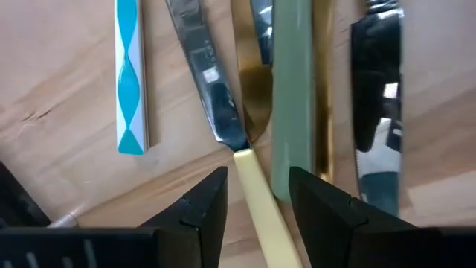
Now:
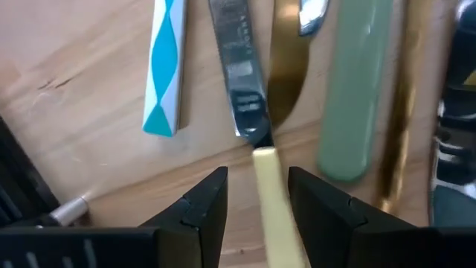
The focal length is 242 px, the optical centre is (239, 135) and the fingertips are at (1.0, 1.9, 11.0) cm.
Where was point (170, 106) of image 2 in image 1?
[139, 129]
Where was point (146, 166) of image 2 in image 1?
[124, 181]
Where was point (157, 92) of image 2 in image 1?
[125, 118]
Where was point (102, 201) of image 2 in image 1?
[89, 216]
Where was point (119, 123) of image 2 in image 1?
[96, 146]
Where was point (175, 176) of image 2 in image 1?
[151, 187]
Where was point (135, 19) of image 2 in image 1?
[102, 57]
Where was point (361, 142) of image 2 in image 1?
[304, 145]
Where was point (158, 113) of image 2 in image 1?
[129, 136]
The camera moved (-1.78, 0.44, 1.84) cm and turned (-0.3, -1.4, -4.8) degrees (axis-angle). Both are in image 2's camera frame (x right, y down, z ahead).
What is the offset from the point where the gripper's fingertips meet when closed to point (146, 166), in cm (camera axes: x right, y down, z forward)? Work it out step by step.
In image 1: (124, 181)
Lens distortion: small
With the camera's turn undone = (124, 181) rotated by (0.3, 1.4, 4.8) degrees = (128, 170)
Disparity in x = 128 - 146 = -18 px
Pixels from centre = 128 - 239 = -111 px
Depth = (focal length * move right - pixels from centre * move ahead) / disparity = (242 * (-1.78) - (-111) * 1.84) / (-18) = (-430.76 - (-204.24)) / (-18) = -226.52 / (-18) = 12.6 cm
Right of the camera = (x - centre x) * depth / focal length = (146 - 239) * 12.6 / 242 = -4.8 cm
Down from the camera = (y - centre y) * depth / focal length = (166 - 135) * 12.6 / 242 = 1.6 cm
From the fingertips = (right, down, depth) - fingertips = (-4.8, 1.6, 12.6) - (1.0, 1.9, 11.0) = (-5.8, -0.3, 1.6) cm
Would closing now pinch that exact spot? no
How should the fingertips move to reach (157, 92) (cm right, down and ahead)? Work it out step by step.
In image 1: (125, 118)
Lens distortion: small
With the camera's turn undone = (125, 118) rotated by (0.3, 1.4, 4.8) degrees = (134, 108)
Disparity in x = 134 - 157 = -23 px
Pixels from centre = 134 - 239 = -105 px
Depth = (focal length * move right - pixels from centre * move ahead) / disparity = (242 * (-1.78) - (-105) * 1.84) / (-23) = (-430.76 - (-193.2)) / (-23) = -237.56 / (-23) = 10.3 cm
Right of the camera = (x - centre x) * depth / focal length = (157 - 239) * 10.3 / 242 = -3.5 cm
Down from the camera = (y - centre y) * depth / focal length = (92 - 135) * 10.3 / 242 = -1.8 cm
From the fingertips = (right, down, depth) - fingertips = (-3.5, -1.8, 10.3) - (1.0, 1.9, 11.0) = (-4.5, -3.7, -0.7) cm
Would closing now pinch that exact spot? no
